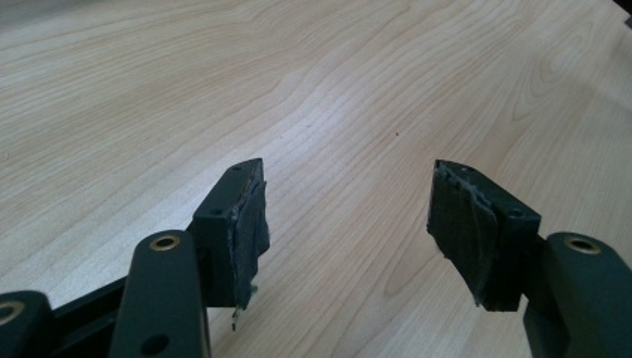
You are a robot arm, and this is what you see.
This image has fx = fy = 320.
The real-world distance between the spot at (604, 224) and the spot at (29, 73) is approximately 37.1 cm.
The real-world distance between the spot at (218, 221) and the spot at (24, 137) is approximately 13.3 cm.
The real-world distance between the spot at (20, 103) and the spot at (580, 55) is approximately 46.6 cm.
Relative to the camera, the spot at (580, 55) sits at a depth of 33.7 cm.
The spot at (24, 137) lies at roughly 14.3 cm from the camera.
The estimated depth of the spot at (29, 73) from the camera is 15.6 cm.
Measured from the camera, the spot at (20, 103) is 14.9 cm away.
